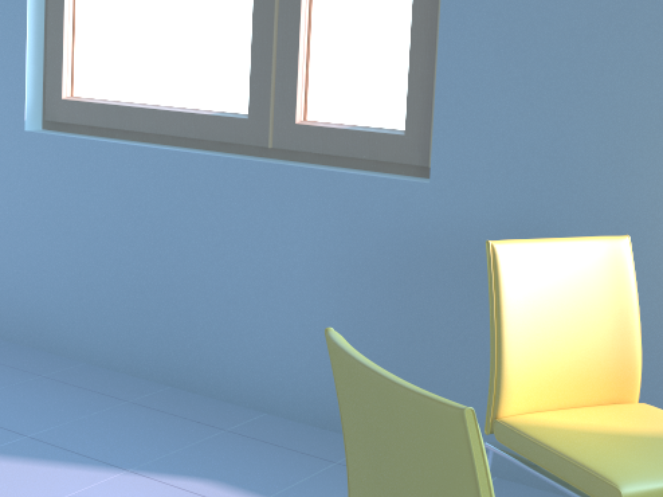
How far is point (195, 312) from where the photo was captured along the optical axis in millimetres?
3503

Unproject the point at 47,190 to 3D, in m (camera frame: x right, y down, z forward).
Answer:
(-0.91, -0.19, 3.77)

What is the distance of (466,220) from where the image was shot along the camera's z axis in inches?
118

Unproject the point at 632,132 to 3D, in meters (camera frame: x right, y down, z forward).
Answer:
(0.68, -0.27, 2.73)

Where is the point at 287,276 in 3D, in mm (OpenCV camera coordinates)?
(-121, 75, 3306)

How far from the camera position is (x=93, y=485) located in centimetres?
283

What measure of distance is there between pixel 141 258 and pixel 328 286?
671mm

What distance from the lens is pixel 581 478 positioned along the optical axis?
2072 mm

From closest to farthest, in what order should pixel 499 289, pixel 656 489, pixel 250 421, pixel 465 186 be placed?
pixel 656 489 < pixel 499 289 < pixel 465 186 < pixel 250 421

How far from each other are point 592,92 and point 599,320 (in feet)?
2.01

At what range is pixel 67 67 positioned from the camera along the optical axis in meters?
3.75

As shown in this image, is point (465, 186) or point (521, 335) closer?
point (521, 335)

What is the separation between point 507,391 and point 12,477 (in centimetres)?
124

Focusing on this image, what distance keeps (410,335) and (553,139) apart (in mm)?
646

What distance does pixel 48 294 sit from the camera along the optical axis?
3829 millimetres

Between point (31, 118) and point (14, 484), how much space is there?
4.66 ft

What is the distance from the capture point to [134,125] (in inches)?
142

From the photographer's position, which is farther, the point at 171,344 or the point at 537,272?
the point at 171,344

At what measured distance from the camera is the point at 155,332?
11.8ft

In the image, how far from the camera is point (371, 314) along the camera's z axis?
3.18 m

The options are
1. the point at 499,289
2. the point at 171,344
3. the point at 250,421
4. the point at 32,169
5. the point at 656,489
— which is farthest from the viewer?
the point at 32,169

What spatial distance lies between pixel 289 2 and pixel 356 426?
75.8 inches

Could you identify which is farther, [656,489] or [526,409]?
[526,409]
